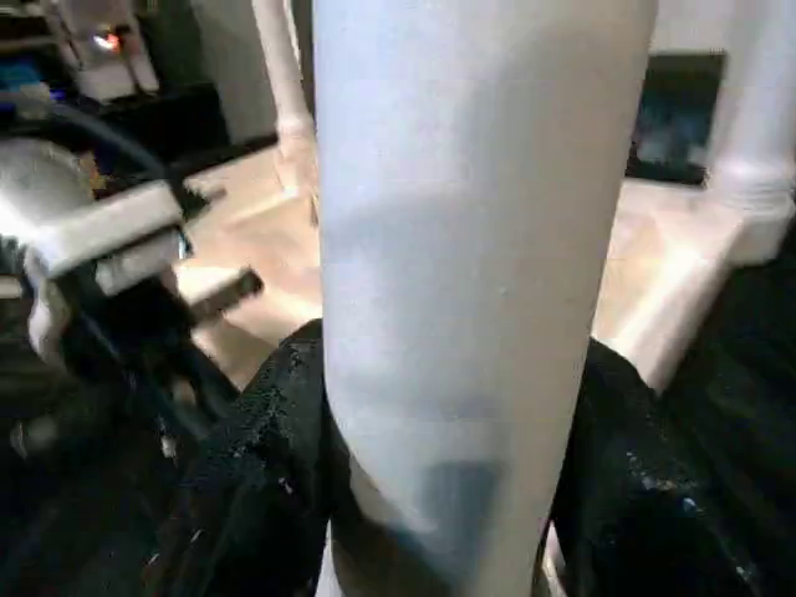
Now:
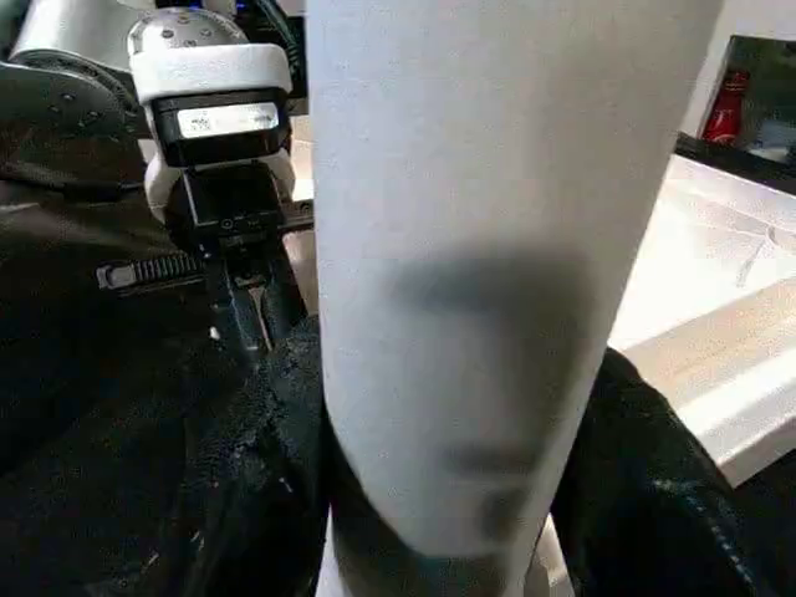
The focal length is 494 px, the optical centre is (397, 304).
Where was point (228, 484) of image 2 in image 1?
on the gripper
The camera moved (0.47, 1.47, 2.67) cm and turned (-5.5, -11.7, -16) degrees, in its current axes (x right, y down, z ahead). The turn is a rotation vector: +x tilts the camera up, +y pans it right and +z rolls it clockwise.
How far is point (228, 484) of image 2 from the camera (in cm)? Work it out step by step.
Match in image 1: it moves with the camera, so can't triangulate
Estimated depth ~ 5.8 cm
